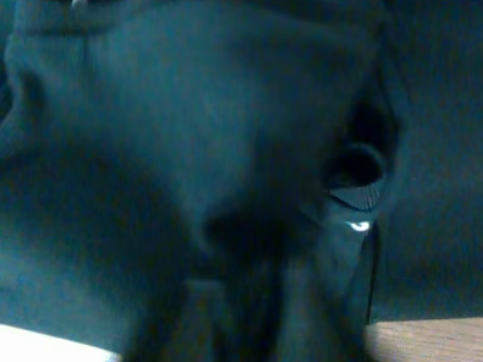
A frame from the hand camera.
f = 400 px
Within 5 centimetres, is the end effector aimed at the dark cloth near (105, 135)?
No.
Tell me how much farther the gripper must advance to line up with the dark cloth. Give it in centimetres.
9 centimetres from the fingertips.
